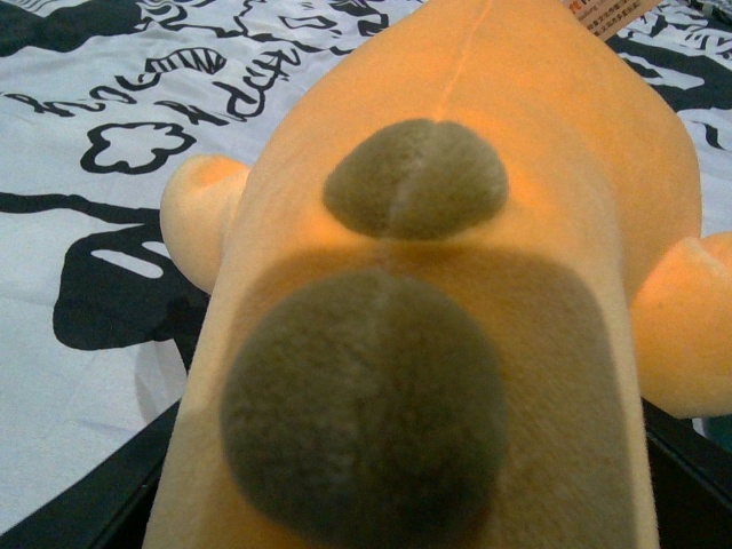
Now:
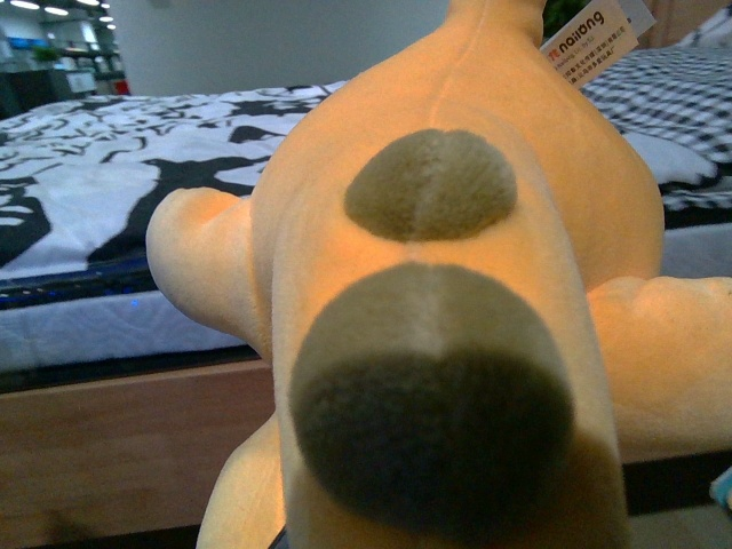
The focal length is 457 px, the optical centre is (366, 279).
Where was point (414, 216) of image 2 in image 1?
moved
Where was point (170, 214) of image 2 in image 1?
moved
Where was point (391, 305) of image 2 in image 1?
moved
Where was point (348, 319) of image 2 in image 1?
moved
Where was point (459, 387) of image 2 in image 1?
on the gripper
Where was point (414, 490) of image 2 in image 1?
on the gripper
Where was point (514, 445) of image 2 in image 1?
on the gripper
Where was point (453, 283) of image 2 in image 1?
moved
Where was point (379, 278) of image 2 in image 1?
moved
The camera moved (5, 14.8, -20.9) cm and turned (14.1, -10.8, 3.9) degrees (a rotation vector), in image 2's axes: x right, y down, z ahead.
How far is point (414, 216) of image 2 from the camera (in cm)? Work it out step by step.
Match in image 1: it moved, so can't triangulate
Estimated depth ≈ 6.7 cm
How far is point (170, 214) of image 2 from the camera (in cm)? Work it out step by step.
Match in image 1: it moved, so can't triangulate
Estimated depth ≈ 14.2 cm
